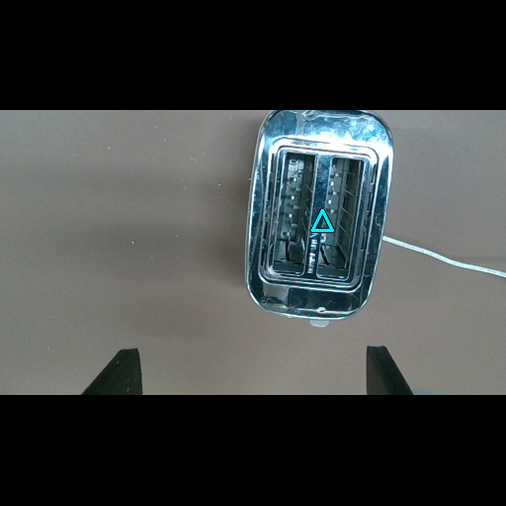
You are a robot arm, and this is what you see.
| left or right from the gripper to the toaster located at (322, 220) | right |
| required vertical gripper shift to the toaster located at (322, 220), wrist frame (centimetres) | up by 2.2 |
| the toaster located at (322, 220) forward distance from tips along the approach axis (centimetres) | 26.9 |
